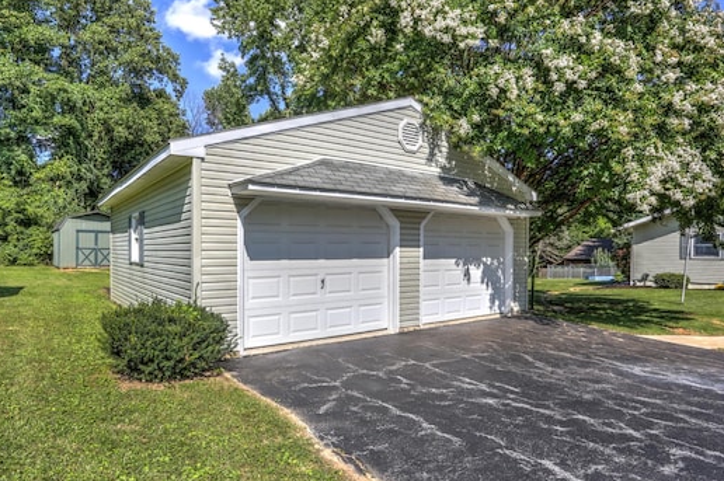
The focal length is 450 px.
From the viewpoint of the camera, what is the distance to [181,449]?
12.0 ft

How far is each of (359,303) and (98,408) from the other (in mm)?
4893

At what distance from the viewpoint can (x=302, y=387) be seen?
5.54 meters

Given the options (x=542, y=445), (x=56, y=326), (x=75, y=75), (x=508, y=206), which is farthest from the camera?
(x=75, y=75)

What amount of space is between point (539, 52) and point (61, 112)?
2846 centimetres

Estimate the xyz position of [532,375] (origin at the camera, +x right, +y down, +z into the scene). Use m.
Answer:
(2.39, 1.90, 6.35)

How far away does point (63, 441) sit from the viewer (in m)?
3.72

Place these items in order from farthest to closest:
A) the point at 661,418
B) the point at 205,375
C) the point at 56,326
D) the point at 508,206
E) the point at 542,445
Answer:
the point at 508,206
the point at 56,326
the point at 205,375
the point at 661,418
the point at 542,445

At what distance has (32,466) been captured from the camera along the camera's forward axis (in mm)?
3292

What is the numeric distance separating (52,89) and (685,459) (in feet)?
102

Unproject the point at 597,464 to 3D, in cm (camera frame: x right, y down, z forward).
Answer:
(193, 185, 372)

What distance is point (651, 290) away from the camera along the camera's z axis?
2057cm

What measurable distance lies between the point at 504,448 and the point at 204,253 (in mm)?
4775

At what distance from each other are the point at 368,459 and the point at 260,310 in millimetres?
3990

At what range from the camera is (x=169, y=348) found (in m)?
5.48

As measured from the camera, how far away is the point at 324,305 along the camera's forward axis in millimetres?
8026

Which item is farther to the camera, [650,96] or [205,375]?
[650,96]

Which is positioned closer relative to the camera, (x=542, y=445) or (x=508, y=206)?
(x=542, y=445)

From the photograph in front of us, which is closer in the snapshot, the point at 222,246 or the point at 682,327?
the point at 222,246

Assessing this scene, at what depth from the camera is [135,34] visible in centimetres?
3036

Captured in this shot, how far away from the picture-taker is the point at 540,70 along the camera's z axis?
999cm

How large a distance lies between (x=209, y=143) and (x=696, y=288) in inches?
902

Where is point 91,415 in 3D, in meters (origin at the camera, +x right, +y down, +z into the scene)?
(-2.71, 1.76, 4.30)
